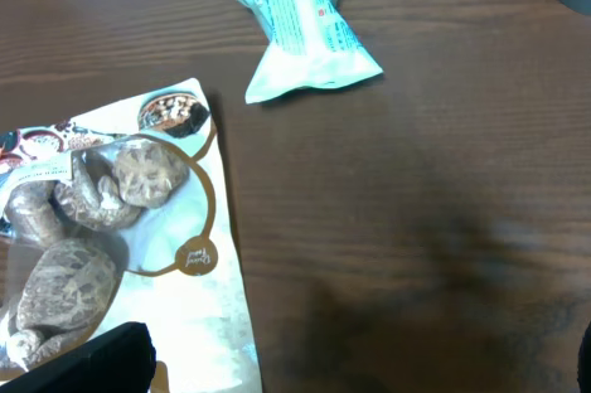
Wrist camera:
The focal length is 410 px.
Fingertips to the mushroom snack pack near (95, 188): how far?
The gap from the gripper tips to the mushroom snack pack near (95, 188) is around 19.4 cm.

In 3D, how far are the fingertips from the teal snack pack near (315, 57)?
The distance from the fingertips to the teal snack pack near (315, 57) is 20.4 cm.

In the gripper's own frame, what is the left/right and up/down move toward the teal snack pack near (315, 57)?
In the gripper's own frame, pointing the fingers straight at the teal snack pack near (315, 57) calls for a shift of 1.9 cm to the left and 4.1 cm up.

